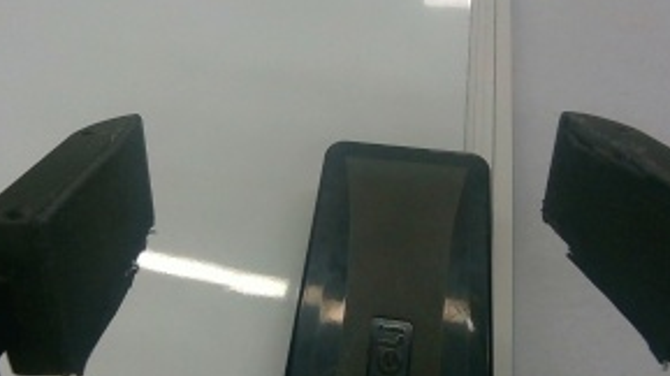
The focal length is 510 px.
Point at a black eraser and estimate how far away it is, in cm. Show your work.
Location: (395, 286)
Endpoints: (302, 283), (490, 283)
Size in pixels = 490 - 302 = 188 px
True size ~ 4.8 cm
Distance from the camera = focal length * true size / size in pixels = 510 * 4.8 / 188 = 13.0 cm
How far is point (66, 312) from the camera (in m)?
0.07
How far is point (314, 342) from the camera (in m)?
0.12
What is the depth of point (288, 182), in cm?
18.2
